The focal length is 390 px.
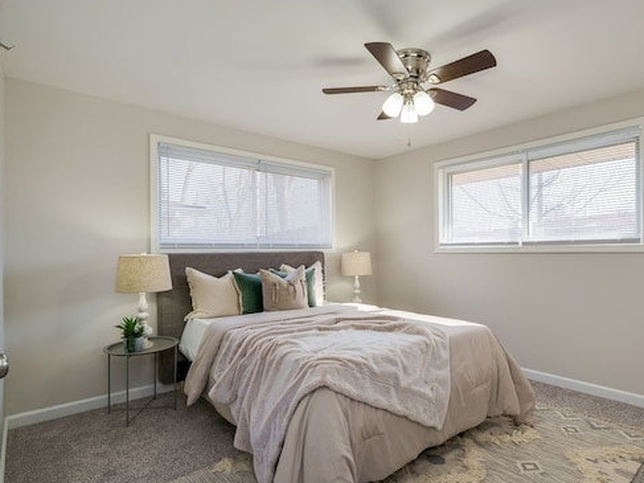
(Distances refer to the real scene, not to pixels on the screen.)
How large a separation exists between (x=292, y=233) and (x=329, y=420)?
2892 mm

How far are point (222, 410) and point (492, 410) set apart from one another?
5.75ft

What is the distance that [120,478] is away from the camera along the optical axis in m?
2.21

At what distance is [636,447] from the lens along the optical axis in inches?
85.2

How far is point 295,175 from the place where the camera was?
176 inches

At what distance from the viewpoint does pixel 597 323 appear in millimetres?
3038

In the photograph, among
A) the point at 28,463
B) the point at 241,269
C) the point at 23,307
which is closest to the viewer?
the point at 28,463

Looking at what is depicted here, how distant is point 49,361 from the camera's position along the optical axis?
3076mm

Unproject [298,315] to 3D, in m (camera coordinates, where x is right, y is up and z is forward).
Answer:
(-0.18, -0.59, 3.16)

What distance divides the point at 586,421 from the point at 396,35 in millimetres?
2851

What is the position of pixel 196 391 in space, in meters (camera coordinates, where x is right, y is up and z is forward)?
(-0.84, -1.01, 2.74)

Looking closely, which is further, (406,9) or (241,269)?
(241,269)

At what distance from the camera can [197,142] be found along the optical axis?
3801mm

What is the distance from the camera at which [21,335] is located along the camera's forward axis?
2.98 m

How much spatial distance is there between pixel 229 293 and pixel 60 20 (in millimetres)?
2104

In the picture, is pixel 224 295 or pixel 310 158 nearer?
pixel 224 295

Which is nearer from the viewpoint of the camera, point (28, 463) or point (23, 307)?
point (28, 463)

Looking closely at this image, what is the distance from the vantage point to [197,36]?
7.78 ft

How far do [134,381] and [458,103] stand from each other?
3.32 metres

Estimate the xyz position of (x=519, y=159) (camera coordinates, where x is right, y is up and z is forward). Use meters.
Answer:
(1.92, 0.80, 3.64)

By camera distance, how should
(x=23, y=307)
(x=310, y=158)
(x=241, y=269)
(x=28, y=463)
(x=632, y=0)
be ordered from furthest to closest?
1. (x=310, y=158)
2. (x=241, y=269)
3. (x=23, y=307)
4. (x=28, y=463)
5. (x=632, y=0)

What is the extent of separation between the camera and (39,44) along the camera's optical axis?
253cm

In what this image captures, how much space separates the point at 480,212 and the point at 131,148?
3.33 m
